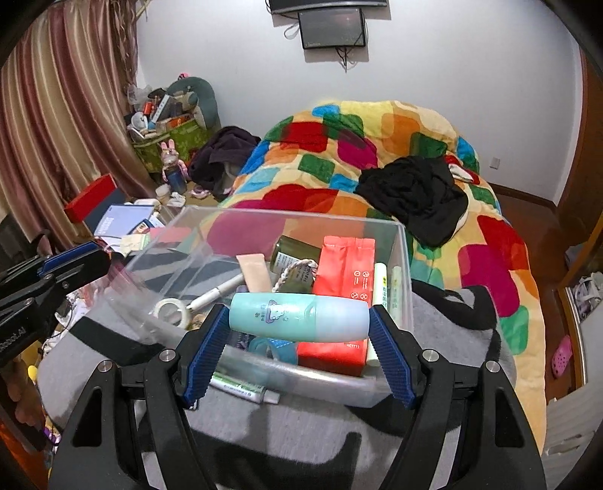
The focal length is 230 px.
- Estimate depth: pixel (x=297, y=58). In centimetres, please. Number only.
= 115.8
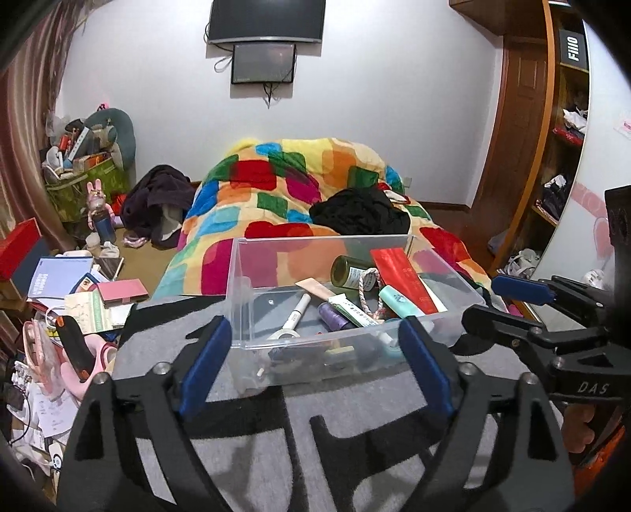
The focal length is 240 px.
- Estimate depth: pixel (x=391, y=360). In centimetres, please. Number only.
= 21.5
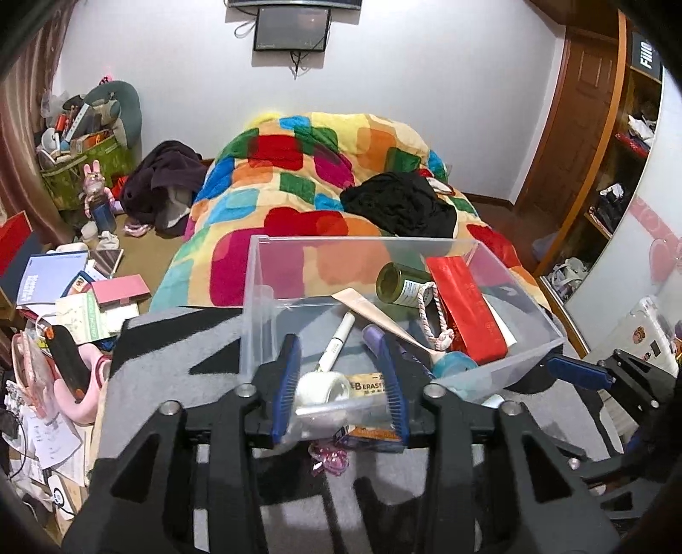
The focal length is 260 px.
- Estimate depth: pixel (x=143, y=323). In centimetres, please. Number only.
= 20.6
